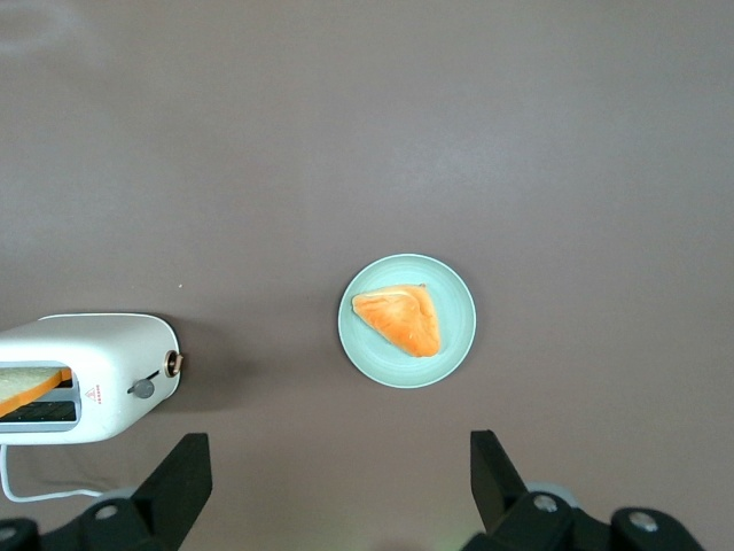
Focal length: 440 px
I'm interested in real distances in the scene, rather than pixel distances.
how far the spot at column 216, row 93 from the spot at column 455, row 94
Round it.
About 34 cm.
Measure the straight-line distance from the spot at column 130, row 235 to the spot at column 641, row 363. Round it.
About 80 cm.
How much distance separates the camera from the spot at column 559, row 468? Round it.
About 70 cm.
Find the distance between the spot at column 216, row 93 and the camera. Round it.
About 63 cm.
Taking depth into account, what's the distance between the spot at column 559, row 468 and the spot at column 147, row 148? Round it.
About 80 cm.
